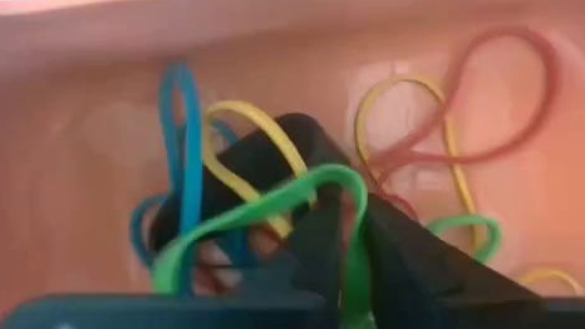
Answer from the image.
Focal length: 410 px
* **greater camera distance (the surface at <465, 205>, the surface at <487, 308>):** the surface at <465, 205>
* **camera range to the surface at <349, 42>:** 12.0 centimetres
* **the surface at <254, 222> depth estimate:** 10.7 centimetres
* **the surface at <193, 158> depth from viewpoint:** 11.0 centimetres
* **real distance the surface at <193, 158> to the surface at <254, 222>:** 2.4 centimetres
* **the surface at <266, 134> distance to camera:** 11.0 centimetres
